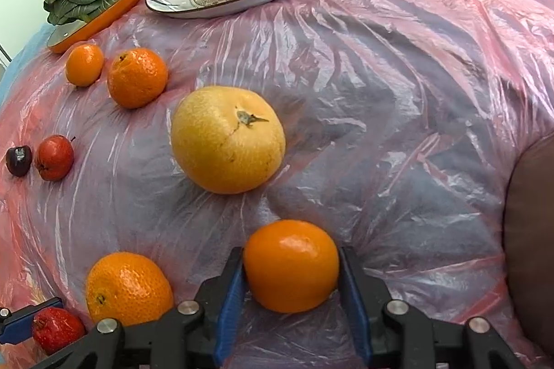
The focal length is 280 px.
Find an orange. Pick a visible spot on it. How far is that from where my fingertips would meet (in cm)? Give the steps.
Where the fingertips would meet: pixel (295, 258), depth ≈ 12.9 cm
Orange: pixel (291, 259), depth ≈ 9.6 cm
Forward = object depth - fingertip depth = 9.6 - 12.9 = -3.3 cm
Right of the fingertips ≈ -0.2 cm
Down from the fingertips ≈ -0.9 cm
Total distance = √(forward² + right² + down²) = √((-3.3)² + (-0.2)² + (-0.9)²) = 3.4 cm
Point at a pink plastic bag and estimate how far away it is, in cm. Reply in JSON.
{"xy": [418, 62], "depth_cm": 13.9}
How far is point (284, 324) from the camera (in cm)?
10.4
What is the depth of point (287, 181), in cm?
12.7
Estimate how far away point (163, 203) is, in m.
0.13
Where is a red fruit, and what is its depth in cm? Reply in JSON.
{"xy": [55, 156], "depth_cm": 13.9}
